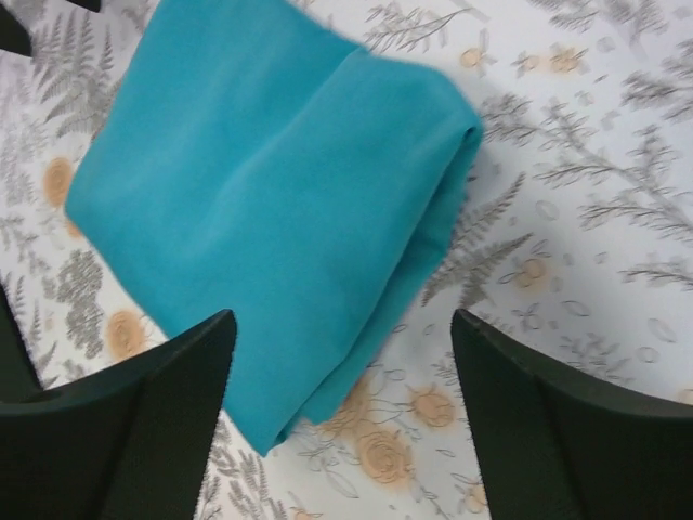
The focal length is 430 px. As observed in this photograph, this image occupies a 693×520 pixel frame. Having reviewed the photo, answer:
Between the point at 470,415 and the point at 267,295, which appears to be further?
the point at 267,295

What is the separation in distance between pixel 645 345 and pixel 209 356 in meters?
0.171

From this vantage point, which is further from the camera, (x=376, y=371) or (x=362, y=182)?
(x=376, y=371)

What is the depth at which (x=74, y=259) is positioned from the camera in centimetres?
33.4

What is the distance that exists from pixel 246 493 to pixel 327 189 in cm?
19.2

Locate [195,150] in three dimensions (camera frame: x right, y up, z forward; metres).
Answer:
(-0.085, 0.065, 0.238)

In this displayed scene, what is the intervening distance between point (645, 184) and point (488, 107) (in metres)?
0.075

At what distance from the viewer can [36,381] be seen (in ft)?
1.161

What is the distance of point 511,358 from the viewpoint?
9.8cm

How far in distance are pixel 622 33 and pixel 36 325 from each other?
0.444 meters

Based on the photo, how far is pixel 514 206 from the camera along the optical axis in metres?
0.196

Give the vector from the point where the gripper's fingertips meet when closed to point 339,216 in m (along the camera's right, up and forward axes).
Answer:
(-0.002, 0.042, 0.053)

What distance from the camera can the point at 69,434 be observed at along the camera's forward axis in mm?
60

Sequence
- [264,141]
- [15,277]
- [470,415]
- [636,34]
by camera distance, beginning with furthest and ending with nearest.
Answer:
[15,277]
[264,141]
[636,34]
[470,415]

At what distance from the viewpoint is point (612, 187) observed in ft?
0.589

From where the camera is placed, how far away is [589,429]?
6.4cm

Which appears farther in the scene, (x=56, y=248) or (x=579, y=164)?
(x=56, y=248)

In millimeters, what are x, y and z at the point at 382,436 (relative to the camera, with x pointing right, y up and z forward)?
(19, -90, 222)

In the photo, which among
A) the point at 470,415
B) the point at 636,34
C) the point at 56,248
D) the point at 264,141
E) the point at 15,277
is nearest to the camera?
the point at 470,415

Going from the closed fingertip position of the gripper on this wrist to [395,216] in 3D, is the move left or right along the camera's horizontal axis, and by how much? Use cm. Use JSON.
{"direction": "right", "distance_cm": 2.3}

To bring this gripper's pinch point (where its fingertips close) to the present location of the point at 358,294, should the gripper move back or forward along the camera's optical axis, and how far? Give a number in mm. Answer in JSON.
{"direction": "forward", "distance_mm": 52}

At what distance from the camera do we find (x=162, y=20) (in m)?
0.252

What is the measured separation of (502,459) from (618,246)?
0.405ft

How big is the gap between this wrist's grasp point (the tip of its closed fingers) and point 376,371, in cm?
8.5

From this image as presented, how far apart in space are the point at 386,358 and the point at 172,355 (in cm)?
14.0

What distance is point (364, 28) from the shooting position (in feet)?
0.753

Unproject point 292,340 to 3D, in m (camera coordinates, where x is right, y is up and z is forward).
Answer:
(-0.027, -0.037, 0.210)
